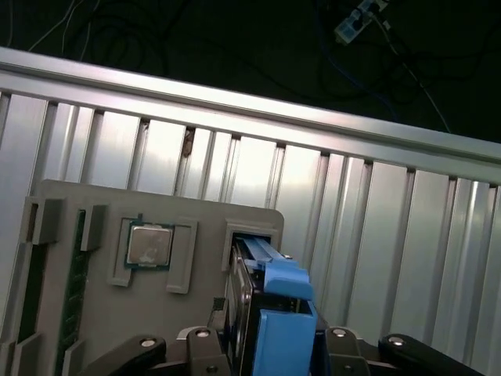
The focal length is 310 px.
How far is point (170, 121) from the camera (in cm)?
26.7
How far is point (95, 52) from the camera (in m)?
1.09
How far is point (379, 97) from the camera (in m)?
1.09
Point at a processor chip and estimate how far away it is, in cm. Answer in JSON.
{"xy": [150, 240], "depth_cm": 24.5}
